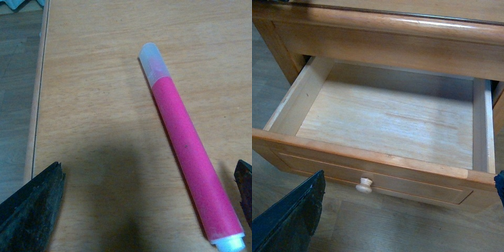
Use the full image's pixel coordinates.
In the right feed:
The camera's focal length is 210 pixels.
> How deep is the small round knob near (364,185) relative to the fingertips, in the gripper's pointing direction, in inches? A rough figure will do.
Estimated 6 inches.
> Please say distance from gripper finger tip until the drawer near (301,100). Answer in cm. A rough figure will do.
I'd put it at 35 centimetres.
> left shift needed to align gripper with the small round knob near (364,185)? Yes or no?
yes
